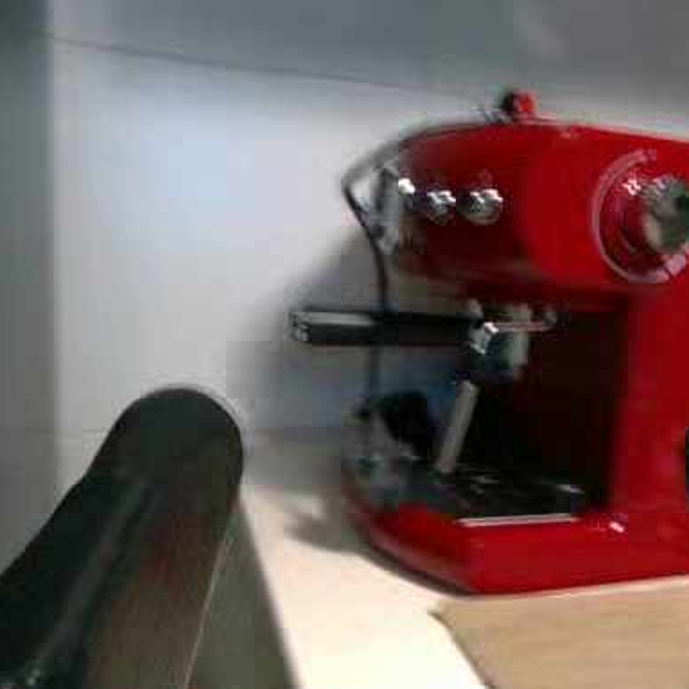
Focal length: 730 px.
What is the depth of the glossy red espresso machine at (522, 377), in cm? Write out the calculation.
Real size ~ 26.4 cm
Opposite edges: (475, 590), (579, 124)
Size in the image = sqrt((579 - 475)**2 + (590 - 124)**2) = 477 px
Distance = focal length * real size / size in the image = 730 * 26.4 / 477 = 40.4 cm
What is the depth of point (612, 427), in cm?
44.6
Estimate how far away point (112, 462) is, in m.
0.077
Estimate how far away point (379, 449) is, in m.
0.443
